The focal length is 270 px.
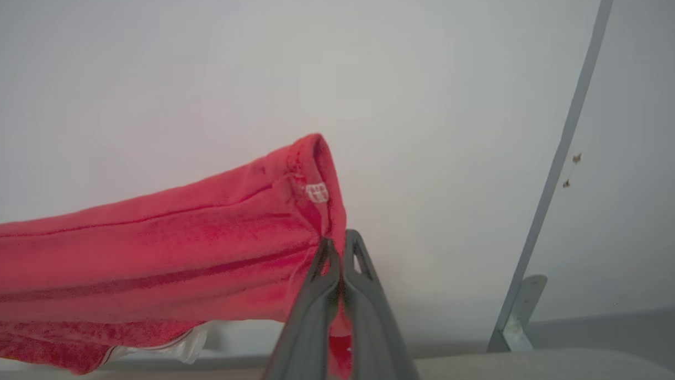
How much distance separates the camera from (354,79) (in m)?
0.244

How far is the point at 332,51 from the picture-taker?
24.0 cm

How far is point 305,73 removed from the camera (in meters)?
0.243

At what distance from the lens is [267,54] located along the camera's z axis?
0.242m
